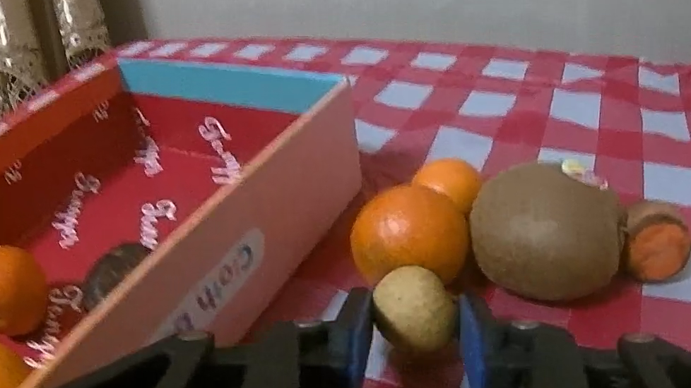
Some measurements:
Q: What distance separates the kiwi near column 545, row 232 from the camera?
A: 170 millimeters
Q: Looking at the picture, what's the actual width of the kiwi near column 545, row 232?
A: 54 millimeters
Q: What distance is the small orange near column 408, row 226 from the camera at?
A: 173 millimeters
